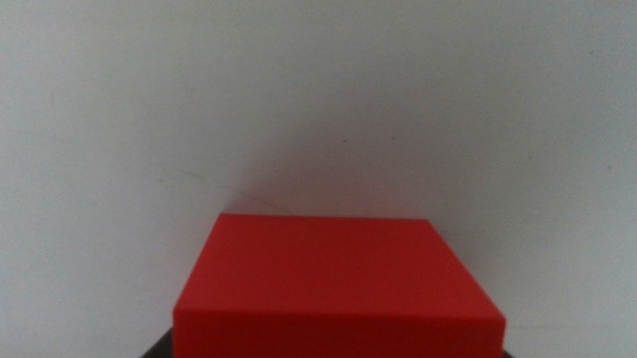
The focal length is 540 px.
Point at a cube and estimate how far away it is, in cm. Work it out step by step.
Location: (338, 321)
Edge pixels: (174, 321), (503, 321)
Span in pixels = 503 - 174 = 329 px
Real span ≈ 5.0 cm
Depth = focal length · real span / span in pixels = 540 · 5.0 / 329 = 8.2 cm
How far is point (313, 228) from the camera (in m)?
0.115
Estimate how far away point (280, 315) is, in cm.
7.9
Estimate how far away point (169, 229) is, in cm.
12.3
